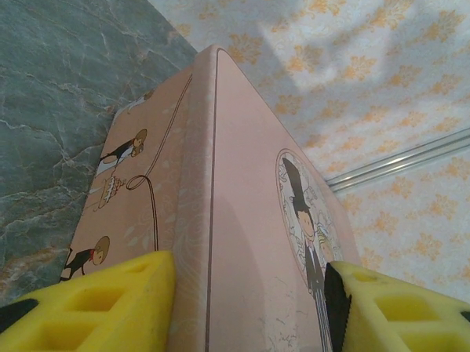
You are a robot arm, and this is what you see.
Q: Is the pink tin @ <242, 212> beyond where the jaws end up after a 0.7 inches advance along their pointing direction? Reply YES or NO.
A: YES.
